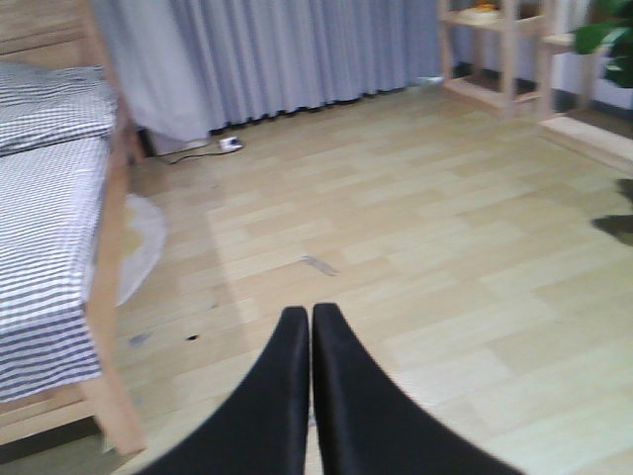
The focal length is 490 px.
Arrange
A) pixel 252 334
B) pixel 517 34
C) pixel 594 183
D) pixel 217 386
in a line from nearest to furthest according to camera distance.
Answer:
pixel 217 386, pixel 252 334, pixel 594 183, pixel 517 34

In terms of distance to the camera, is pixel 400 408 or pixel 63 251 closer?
pixel 400 408

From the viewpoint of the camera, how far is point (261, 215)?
2.152m

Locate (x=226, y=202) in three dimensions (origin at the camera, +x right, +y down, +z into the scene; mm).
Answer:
(-375, -65, 2312)

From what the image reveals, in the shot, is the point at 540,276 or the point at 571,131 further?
the point at 571,131

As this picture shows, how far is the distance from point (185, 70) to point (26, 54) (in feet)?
2.620

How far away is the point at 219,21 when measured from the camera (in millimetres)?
2888

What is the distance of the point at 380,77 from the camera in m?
3.365

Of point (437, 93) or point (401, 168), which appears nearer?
point (401, 168)

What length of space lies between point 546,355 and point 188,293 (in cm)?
112.6

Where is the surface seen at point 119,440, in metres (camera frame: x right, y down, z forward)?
(-0.435, 0.522, 1.149)

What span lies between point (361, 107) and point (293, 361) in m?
3.283

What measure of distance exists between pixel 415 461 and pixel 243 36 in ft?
10.362

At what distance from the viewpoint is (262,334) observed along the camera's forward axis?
1482mm

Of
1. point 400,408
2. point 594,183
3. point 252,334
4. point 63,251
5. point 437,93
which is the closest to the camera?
point 400,408

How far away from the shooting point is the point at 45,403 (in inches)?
42.01

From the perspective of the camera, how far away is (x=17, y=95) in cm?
234.1

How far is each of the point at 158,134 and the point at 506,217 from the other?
1981mm

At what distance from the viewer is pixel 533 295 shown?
4.835 feet

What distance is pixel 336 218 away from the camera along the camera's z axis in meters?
2.040

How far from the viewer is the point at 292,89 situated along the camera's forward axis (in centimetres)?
322.2

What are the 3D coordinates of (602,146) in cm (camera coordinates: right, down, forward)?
(126.1, -29.5, 211.1)

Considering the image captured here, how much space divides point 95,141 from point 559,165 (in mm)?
1908
